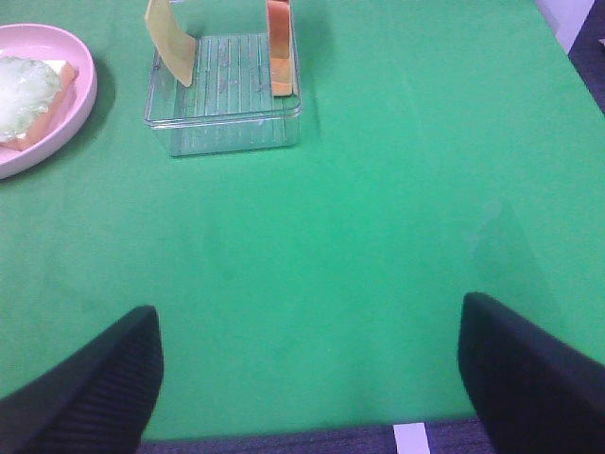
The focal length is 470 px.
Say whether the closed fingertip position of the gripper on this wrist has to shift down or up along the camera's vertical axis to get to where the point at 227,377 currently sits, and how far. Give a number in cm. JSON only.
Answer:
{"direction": "down", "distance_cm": 8.4}

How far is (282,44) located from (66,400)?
39.1 cm

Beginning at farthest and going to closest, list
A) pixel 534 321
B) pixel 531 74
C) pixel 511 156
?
1. pixel 531 74
2. pixel 511 156
3. pixel 534 321

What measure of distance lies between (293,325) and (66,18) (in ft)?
1.545

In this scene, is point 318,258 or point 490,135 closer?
point 318,258

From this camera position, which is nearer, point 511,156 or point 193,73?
point 511,156

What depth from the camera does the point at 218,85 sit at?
1.599ft

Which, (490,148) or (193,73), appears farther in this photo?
(193,73)

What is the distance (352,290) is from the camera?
35.4 cm

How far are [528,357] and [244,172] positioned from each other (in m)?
0.351

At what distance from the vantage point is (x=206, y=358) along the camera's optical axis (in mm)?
332

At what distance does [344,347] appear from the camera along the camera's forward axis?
33.1 centimetres

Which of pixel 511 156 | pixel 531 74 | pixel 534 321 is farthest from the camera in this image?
pixel 531 74

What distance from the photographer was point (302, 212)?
39.6 centimetres

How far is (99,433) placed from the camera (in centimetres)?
8.5

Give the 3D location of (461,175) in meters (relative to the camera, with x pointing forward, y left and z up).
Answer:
(0.408, -0.137, 0.029)

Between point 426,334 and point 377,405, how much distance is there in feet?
0.197

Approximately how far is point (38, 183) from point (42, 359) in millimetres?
165

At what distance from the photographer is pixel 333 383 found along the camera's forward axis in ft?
1.044

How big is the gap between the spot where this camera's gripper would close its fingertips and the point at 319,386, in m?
0.216

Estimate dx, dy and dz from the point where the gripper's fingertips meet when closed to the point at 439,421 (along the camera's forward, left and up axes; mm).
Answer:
(182, -86, -103)

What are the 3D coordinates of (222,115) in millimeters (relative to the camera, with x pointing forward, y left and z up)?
(394, 67, 78)

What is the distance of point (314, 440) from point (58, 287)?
0.224 m

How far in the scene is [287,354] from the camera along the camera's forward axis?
1.084 feet

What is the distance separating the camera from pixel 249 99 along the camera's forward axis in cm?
47.4

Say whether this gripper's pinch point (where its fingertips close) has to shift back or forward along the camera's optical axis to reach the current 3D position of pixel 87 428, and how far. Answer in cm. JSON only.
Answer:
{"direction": "back", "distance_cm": 4.0}

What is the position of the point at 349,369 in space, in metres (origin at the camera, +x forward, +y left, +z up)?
(0.323, -0.032, -0.109)
